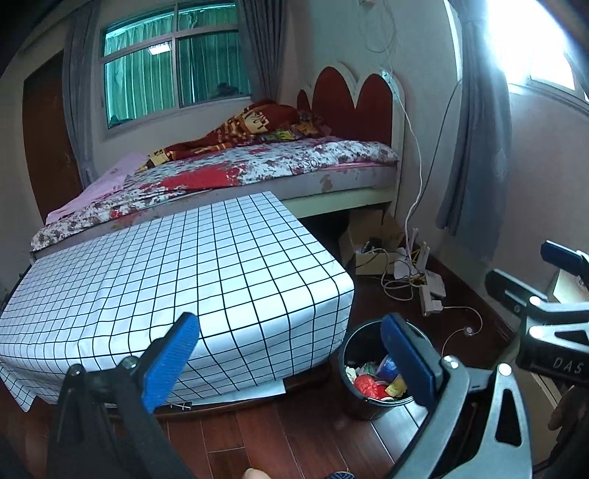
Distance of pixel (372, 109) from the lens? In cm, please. It's roughly 102.0 centimeters from the lens.
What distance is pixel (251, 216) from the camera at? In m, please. That's 0.618 meters.
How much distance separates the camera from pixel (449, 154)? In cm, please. Maybe 72.2 centimeters.
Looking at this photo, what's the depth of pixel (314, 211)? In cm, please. Its depth is about 99.3 centimeters.
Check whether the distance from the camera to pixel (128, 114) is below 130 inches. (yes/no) Yes.
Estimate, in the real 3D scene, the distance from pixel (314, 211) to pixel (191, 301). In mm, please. Looks like 745 millimeters.
